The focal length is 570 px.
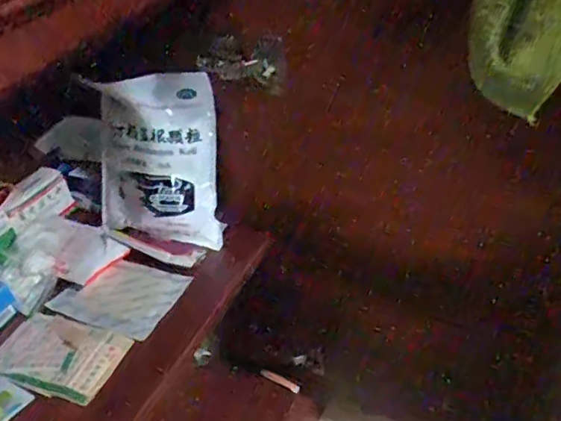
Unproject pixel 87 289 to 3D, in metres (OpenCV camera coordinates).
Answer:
(-0.223, 0.091, 0.654)

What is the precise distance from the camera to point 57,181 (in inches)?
30.31

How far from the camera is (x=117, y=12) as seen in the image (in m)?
0.62

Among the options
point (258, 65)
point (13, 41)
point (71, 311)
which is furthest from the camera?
point (13, 41)

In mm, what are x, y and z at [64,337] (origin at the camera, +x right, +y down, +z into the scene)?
(-230, 135, 601)

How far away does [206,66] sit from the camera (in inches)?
24.26

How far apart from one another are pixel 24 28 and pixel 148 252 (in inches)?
12.09

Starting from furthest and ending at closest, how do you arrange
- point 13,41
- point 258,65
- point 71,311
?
point 13,41 → point 71,311 → point 258,65

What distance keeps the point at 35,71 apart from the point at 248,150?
0.29 meters

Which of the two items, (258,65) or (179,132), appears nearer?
(258,65)

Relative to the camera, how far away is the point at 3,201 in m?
0.69

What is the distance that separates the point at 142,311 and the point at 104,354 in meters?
0.06

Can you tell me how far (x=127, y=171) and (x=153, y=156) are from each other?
0.06m

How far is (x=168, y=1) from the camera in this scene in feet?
1.89

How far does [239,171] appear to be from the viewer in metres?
0.71

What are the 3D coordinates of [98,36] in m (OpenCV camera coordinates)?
(-0.212, -0.202, 0.657)

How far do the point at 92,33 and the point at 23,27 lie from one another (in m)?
0.09

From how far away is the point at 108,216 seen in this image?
2.438 ft

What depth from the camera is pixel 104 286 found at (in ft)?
2.17

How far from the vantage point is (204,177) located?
68.4 centimetres

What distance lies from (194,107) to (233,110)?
0.158 feet

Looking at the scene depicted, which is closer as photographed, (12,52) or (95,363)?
(95,363)

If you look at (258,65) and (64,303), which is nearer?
(258,65)
